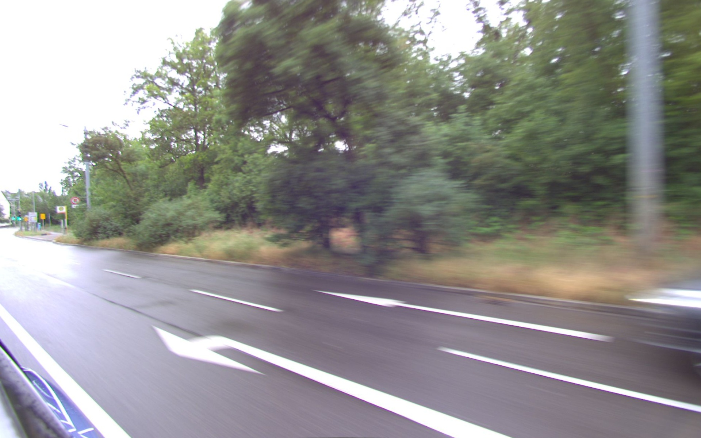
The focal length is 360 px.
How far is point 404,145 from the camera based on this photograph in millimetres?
9522

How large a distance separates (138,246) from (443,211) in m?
16.8

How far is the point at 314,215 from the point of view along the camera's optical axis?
10647 millimetres

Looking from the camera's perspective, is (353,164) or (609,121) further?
(609,121)

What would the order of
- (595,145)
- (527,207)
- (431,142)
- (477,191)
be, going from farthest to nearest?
(527,207) → (595,145) → (477,191) → (431,142)

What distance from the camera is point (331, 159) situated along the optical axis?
383 inches

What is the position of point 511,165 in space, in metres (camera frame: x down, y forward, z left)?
(-1.87, 13.55, -6.18)

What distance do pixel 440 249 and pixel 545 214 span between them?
5.81 metres

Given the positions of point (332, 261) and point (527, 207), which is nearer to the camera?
point (332, 261)

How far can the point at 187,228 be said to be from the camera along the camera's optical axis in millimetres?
17046

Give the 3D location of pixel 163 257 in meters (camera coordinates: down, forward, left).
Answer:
(1.72, 16.10, 8.04)

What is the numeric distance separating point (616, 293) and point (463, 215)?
3.86m

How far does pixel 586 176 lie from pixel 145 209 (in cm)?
2090

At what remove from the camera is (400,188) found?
9.54m

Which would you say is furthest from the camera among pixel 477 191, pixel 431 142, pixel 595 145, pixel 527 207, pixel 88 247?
pixel 88 247

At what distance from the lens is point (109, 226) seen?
2342cm

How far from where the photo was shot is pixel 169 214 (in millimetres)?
16987

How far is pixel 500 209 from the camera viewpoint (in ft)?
46.9

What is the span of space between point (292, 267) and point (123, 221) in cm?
1533

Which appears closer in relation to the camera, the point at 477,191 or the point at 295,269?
the point at 477,191

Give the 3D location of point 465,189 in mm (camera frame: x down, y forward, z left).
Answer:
(-674, 8838, -2918)

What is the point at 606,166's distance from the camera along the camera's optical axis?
12.4 meters

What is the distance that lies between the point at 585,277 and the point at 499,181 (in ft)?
28.0
